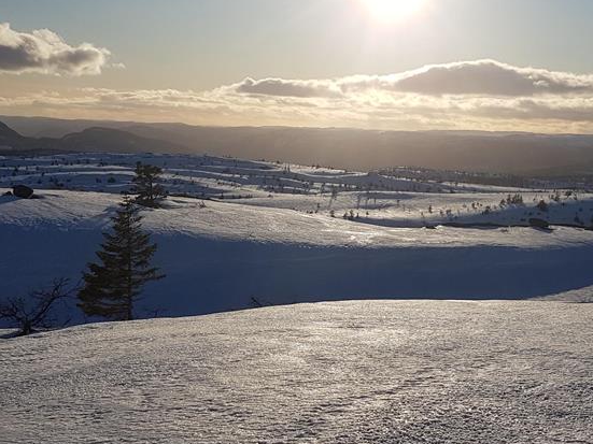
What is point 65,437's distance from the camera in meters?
6.05

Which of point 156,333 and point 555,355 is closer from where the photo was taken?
point 555,355

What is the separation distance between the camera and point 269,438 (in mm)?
5702

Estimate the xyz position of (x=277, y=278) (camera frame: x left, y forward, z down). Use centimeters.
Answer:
(158, 5321, 510)

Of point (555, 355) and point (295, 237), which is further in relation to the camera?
point (295, 237)

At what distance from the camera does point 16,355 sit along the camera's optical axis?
1063cm

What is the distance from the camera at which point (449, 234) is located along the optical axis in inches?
2742

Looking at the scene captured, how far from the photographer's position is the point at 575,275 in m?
57.0

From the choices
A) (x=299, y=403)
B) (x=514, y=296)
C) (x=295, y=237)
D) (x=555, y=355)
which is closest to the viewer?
(x=299, y=403)

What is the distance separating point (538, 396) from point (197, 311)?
138 feet

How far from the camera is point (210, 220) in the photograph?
68407 mm

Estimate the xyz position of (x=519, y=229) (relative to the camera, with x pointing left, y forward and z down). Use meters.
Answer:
(-27.91, 72.94, 1.01)

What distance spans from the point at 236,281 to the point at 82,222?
20501 millimetres

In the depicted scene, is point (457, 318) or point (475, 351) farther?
point (457, 318)

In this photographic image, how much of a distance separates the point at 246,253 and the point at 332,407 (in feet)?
172

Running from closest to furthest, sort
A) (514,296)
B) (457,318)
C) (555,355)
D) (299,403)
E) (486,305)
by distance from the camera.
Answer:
(299,403)
(555,355)
(457,318)
(486,305)
(514,296)

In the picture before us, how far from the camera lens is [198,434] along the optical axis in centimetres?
588

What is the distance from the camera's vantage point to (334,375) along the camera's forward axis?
7684 millimetres

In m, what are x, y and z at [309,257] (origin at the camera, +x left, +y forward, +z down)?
(-1.40, 58.55, 3.53)

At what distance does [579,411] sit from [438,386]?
159 cm

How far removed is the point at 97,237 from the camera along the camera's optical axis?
5956cm

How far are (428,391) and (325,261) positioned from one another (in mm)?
50552

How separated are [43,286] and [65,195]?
26.8 m
